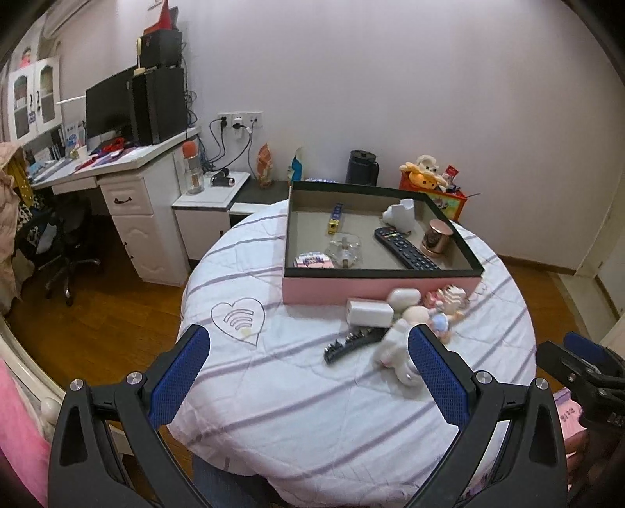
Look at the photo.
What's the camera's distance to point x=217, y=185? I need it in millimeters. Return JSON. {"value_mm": 1123}
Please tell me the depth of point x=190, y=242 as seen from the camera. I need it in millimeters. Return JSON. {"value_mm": 1155}
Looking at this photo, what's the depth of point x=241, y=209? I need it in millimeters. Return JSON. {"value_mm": 1043}
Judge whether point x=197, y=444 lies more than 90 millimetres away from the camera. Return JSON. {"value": true}
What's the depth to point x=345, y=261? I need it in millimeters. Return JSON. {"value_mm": 326}
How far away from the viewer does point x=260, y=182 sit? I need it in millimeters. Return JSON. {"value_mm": 1200}
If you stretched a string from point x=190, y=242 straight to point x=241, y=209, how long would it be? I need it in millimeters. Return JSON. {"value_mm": 358}
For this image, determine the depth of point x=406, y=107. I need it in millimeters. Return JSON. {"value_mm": 963}
